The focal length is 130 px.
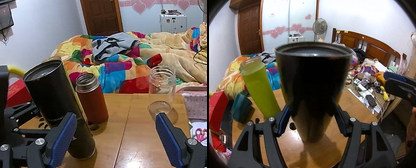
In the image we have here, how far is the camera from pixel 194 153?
0.194ft

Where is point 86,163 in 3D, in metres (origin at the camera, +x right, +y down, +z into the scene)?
(-0.040, 0.171, 0.251)

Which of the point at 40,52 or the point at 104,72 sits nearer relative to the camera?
the point at 104,72

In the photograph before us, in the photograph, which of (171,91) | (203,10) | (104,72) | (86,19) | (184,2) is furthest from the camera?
(86,19)

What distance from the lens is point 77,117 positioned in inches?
8.02

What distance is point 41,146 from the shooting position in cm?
7.2

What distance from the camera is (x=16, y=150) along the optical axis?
68 millimetres

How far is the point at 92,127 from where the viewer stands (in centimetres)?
33.9

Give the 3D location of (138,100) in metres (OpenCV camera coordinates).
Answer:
(0.106, 0.050, 0.394)

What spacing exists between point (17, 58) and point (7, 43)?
24.4cm

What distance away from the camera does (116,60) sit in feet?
2.531

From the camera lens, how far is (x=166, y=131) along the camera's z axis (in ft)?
0.293

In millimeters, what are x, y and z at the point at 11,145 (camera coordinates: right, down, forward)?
(-105, 69, 112)

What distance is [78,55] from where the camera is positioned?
1085mm

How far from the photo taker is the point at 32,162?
57mm

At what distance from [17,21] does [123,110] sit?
168.7 centimetres

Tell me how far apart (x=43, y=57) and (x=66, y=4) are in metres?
1.254

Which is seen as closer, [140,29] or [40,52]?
[40,52]

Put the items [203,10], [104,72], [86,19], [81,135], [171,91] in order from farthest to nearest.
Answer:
[86,19] > [203,10] > [104,72] > [171,91] > [81,135]

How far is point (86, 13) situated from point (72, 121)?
307.4 centimetres

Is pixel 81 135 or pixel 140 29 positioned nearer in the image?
pixel 81 135

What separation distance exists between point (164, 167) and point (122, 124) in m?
0.154

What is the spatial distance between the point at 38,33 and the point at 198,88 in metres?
1.966
